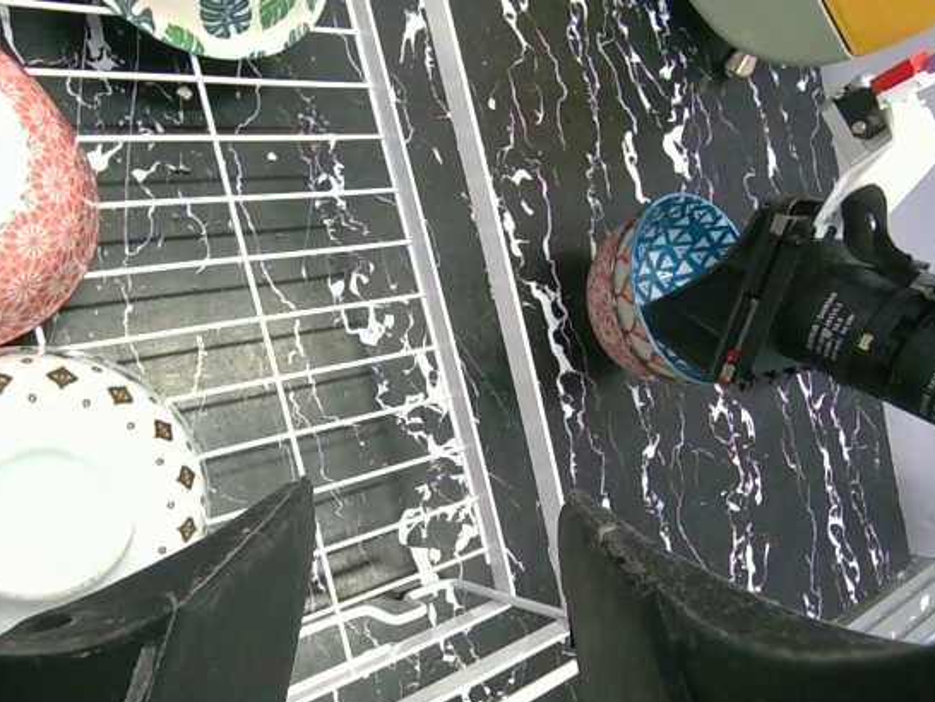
the leaf-patterned bowl at pixel (226,29) left/right of gripper	Left
fingertip-to-pink bowl at pixel (2,214) lateral offset	Left 0.133 metres
fingertip advance needed to reach the pink bowl at pixel (2,214)	0.095 metres
distance camera to the leaf-patterned bowl at pixel (226,29)	0.278 metres
